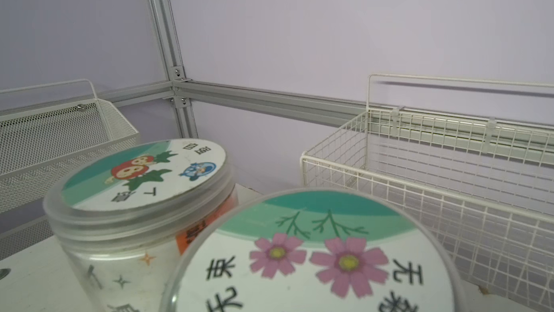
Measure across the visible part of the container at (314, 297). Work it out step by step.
True size ≈ 7.6 cm
Edges: (165, 294), (463, 294)
Apparent size = 463 - 165 = 298 px
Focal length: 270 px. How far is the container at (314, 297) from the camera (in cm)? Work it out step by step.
Distance from the camera = focal length · true size / apparent size = 270 · 7.6 / 298 = 6.9 cm
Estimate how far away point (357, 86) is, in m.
0.379
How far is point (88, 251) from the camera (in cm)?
11.1
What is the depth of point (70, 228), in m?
0.108
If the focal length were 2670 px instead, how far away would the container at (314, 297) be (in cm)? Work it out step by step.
Distance from the camera = focal length · true size / apparent size = 2670 · 7.6 / 298 = 68.1 cm
